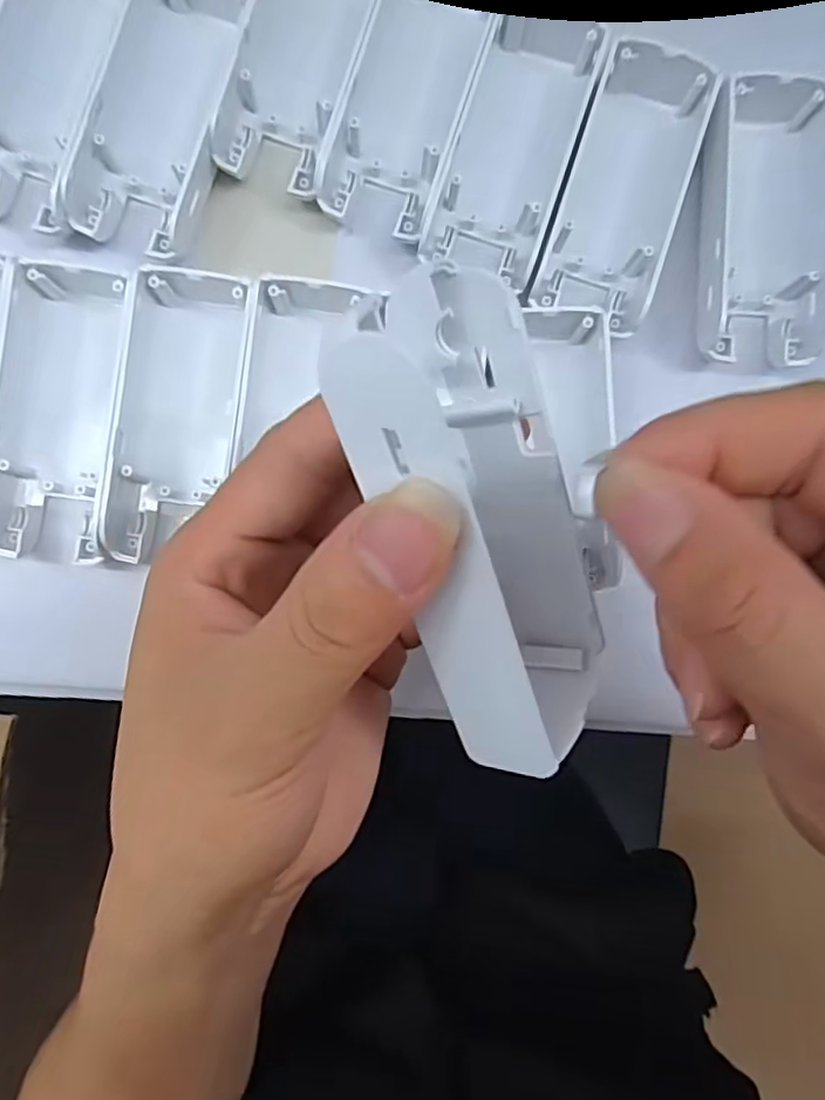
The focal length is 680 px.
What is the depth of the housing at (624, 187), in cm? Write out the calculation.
Edges: (671, 49), (588, 308)
Real span ≈ 10.8 cm
Apparent span = √((671 - 588)² + (308 - 49)²) = 272 px
Distance = focal length × real span / apparent span = 680 × 10.8 / 272 = 27.0 cm
